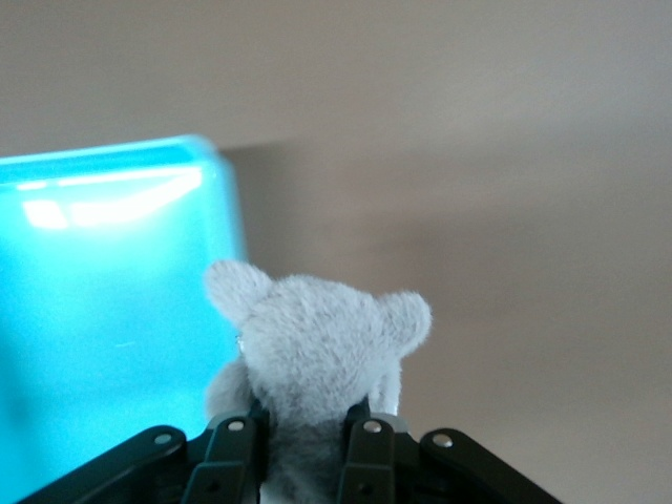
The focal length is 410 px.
Input: Please tell me the depth of the surface at x=163, y=43 as seen from the camera. Measure in centimetres. Round it. Say it as you would aloud.
Output: thirty-one centimetres
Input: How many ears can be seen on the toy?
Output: Two ears can be seen.
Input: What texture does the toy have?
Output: Soft and fuzzy
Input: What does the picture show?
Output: A black gripper holds a grey plush toy beside a shiny blue container, against a plain greyish-beige background.
Input: Is the surface at x=179, y=460 farther from the camera than the surface at x=586, y=261, or is it the other way around?
Output: the surface at x=586, y=261
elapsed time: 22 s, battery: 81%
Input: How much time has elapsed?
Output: 22 s
Input: How far apart are the grey plush toy at x=315, y=362 and the surface at x=328, y=32 in real space, point to point? Measure in centimetres. Round it. Say it as you would aloud.
Output: twenty-seven centimetres
Input: I need to know which of the surface at x=411, y=48 and the grey plush toy at x=315, y=362 is farther from the camera.
Output: the surface at x=411, y=48
